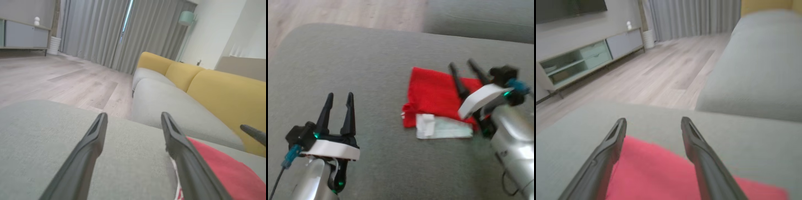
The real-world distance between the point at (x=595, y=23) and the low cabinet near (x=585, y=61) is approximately 86.4 centimeters.
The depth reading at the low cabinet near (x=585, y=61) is 181.0 centimeters.
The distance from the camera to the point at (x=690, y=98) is 110.6 centimeters.
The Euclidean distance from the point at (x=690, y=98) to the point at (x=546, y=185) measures 99.4 centimeters.
